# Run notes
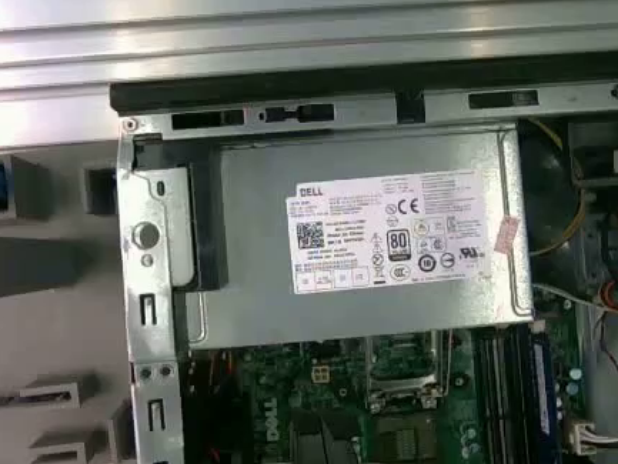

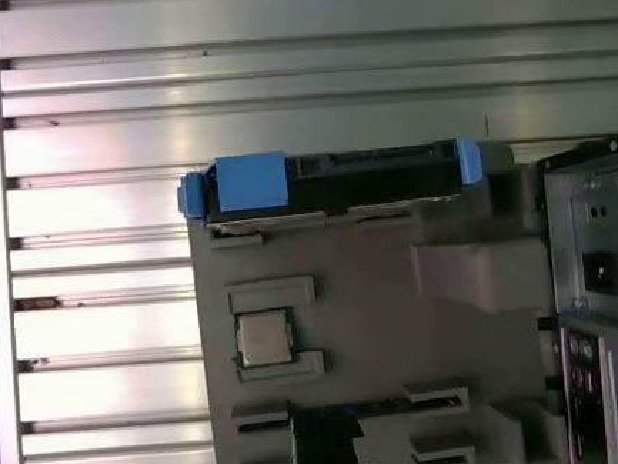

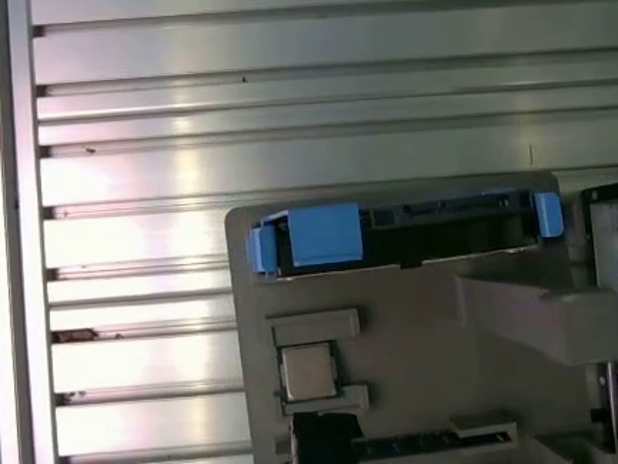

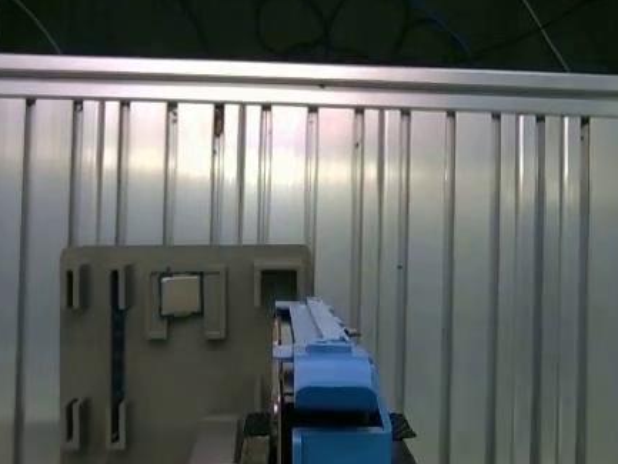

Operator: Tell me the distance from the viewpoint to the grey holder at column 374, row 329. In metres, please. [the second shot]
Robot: Roughly 0.367 meters
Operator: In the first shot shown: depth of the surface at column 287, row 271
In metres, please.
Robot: Roughly 0.219 meters
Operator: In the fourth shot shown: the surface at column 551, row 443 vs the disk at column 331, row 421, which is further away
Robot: The surface at column 551, row 443
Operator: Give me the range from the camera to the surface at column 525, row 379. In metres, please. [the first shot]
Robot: Roughly 0.359 meters
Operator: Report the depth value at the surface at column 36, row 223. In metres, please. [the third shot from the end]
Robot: Roughly 0.363 meters
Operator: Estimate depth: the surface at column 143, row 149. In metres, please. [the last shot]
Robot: Roughly 0.473 meters
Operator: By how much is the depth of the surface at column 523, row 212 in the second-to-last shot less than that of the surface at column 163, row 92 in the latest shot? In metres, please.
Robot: 0.256 meters
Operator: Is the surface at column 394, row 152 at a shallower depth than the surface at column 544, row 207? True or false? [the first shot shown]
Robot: True
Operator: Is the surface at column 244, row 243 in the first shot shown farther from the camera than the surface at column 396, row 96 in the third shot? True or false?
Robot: False
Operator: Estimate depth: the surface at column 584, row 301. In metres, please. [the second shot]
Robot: Roughly 0.363 meters
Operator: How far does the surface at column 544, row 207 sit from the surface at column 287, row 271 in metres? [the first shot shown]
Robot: Roughly 0.231 meters
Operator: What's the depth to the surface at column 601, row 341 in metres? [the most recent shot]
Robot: Roughly 0.503 meters
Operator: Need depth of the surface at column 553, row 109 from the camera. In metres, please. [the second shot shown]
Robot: Roughly 0.388 meters
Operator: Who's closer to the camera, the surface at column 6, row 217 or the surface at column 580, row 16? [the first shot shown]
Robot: The surface at column 6, row 217
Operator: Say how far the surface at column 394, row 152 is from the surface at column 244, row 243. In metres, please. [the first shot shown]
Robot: Roughly 0.068 meters
